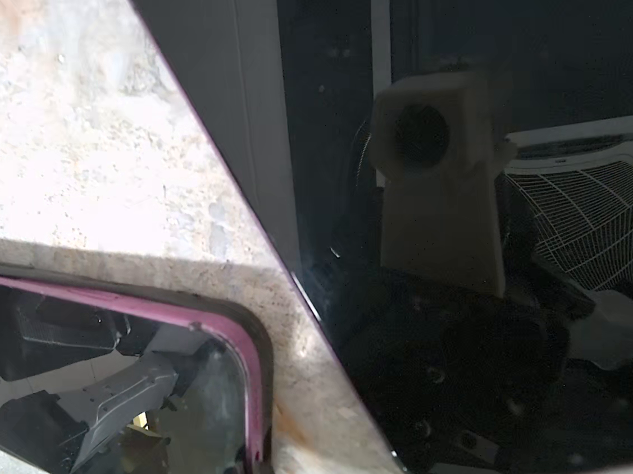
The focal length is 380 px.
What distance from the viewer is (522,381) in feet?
0.257

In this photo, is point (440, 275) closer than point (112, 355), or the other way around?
point (440, 275)

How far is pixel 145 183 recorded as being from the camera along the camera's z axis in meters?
0.100

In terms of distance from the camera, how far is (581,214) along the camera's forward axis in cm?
7.2

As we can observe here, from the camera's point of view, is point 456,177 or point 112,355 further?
point 112,355

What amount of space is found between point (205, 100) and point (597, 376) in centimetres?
8.9

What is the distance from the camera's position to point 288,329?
9.7cm

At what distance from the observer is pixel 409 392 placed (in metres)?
0.084

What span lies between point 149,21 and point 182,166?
31 mm

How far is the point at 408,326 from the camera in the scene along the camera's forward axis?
8.1 centimetres

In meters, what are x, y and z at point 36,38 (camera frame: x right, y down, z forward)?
(-0.081, -0.054, 0.100)

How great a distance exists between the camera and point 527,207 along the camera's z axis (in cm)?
7.3

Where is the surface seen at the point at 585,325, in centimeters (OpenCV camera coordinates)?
(4.5, 1.5, 7.4)

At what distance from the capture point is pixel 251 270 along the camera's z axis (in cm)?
9.7

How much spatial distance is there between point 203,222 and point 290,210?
0.029 m

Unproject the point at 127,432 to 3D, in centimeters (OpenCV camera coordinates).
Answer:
(-5.7, 5.6, 10.2)

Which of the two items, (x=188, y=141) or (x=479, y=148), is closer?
(x=479, y=148)

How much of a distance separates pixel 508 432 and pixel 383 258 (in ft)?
0.132

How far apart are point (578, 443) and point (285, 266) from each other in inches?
2.47

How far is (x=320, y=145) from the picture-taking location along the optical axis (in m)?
0.079
